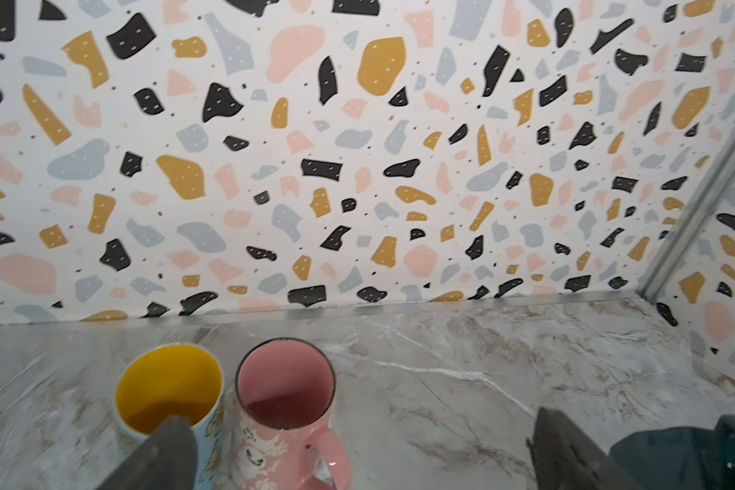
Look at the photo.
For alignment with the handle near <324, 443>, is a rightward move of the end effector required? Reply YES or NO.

NO

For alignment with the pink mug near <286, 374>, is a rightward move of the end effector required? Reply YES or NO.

NO

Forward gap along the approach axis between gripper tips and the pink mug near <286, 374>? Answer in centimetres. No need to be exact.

Around 23cm forward.

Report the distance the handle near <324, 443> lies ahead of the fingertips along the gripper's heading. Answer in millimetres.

162mm ahead.

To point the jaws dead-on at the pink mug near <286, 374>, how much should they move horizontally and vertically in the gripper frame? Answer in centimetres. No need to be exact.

Move 7cm left and 24cm down.

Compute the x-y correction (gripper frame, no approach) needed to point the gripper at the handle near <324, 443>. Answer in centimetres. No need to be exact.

Shift 3cm left and 23cm down.

